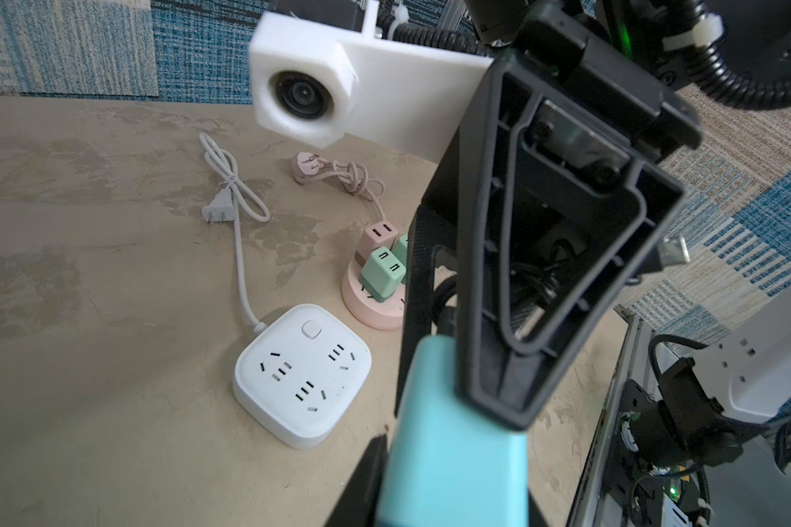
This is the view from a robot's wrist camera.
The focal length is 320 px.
Prompt: How far in front of the end effector tip, along its axis, is the teal plug near 383,271? Give it in cm.
Response: 22.7 cm from the fingertips.

Prompt: How far from the camera would you say the white charger near 301,370 is? Give it in cm.
Response: 27.8 cm from the camera.

Prompt: Q: lateral offset of the teal plug near 383,271 from the end effector's fingertips. Give it in cm.
Response: Should be 5.3 cm to the left.

Prompt: Side offset from my fingertips to the white charger near 301,370? Give it in cm.
Response: From here, 11.5 cm to the left.

Prompt: Do you know how far the fingertips are from the round pink power strip? Give it in cm.
Response: 27.2 cm, roughly.

